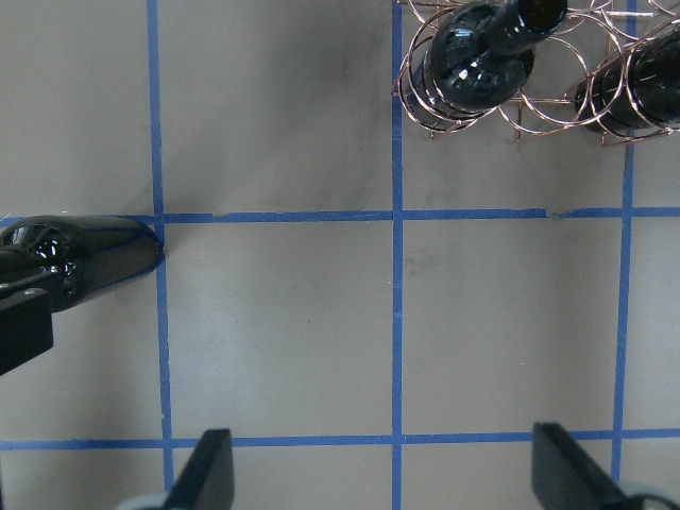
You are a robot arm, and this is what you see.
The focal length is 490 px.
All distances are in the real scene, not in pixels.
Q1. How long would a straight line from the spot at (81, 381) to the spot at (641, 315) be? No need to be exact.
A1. 59 centimeters.

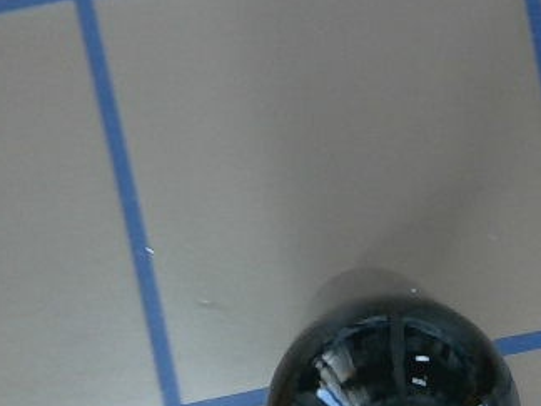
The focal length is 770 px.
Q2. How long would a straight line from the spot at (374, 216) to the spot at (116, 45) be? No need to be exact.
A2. 17 centimeters.

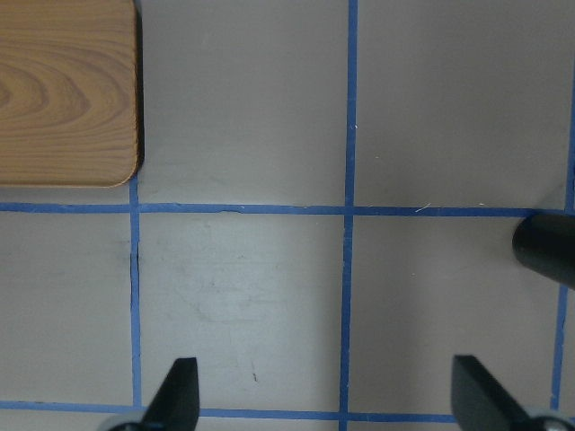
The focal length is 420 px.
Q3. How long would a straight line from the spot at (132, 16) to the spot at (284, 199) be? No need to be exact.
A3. 26 centimeters.

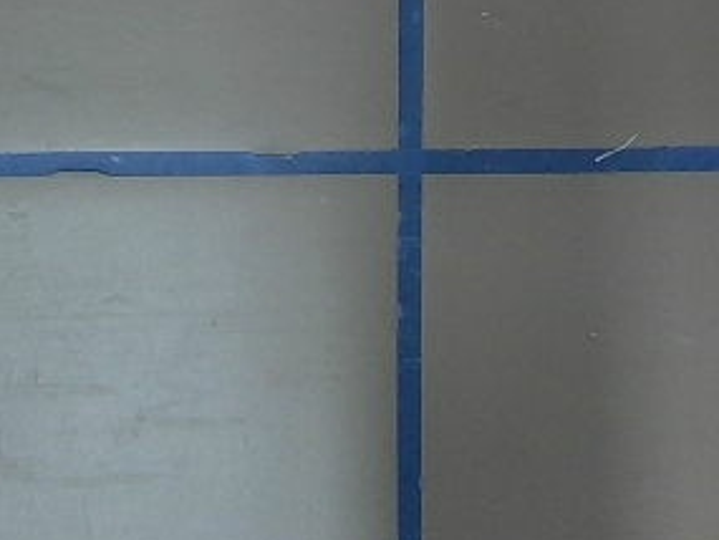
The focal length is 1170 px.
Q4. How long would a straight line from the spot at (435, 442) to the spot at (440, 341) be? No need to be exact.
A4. 4 centimeters.

